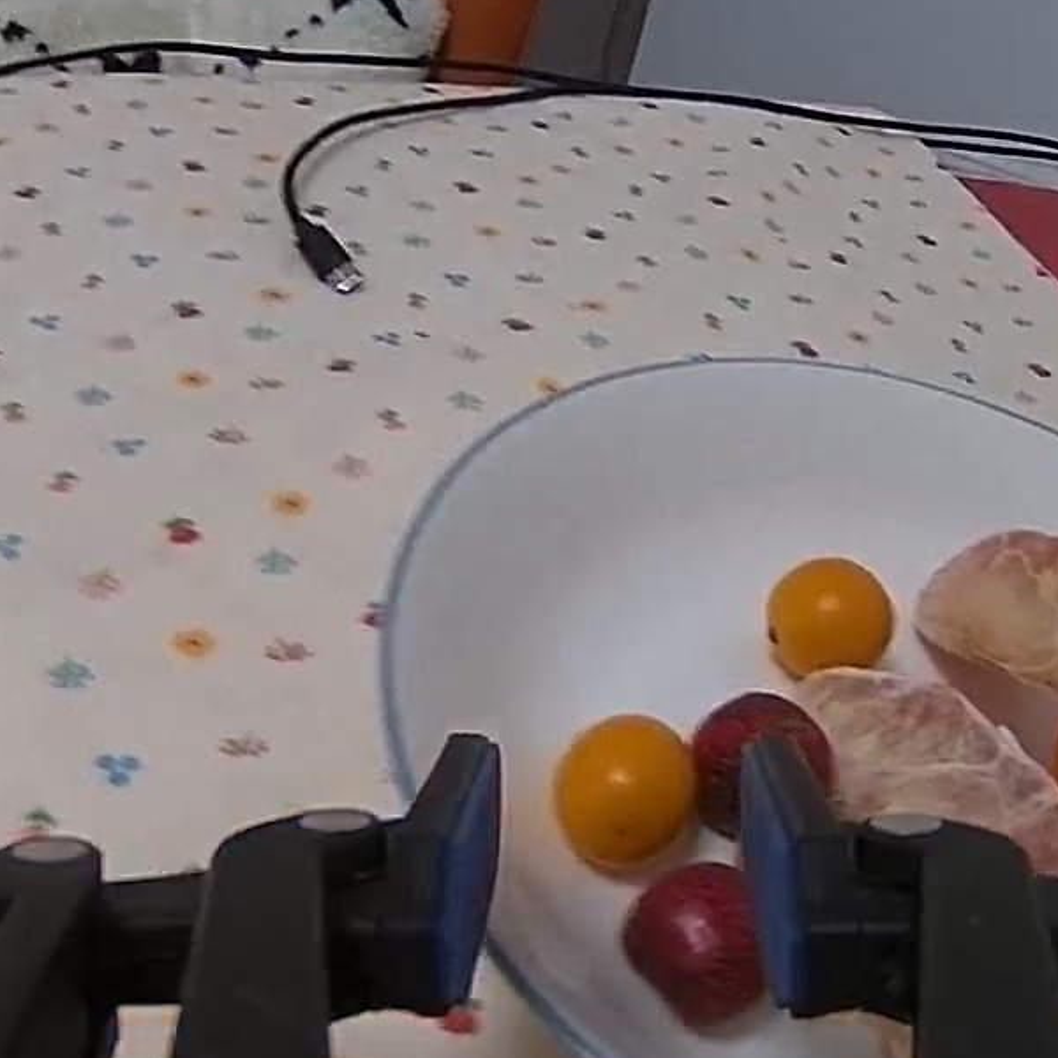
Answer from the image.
Prompt: In the actual world, the small round orange at 833,618 is how far from the red fruit at 686,937? In millimeters, please.
Response: 83 mm

Prompt: How much is the width of the small round orange at 833,618? In millimeters, please.
Response: 24 mm

Prompt: Estimate how far from the lens the small round orange at 833,618 is. In millimeters, please.
Response: 247 mm

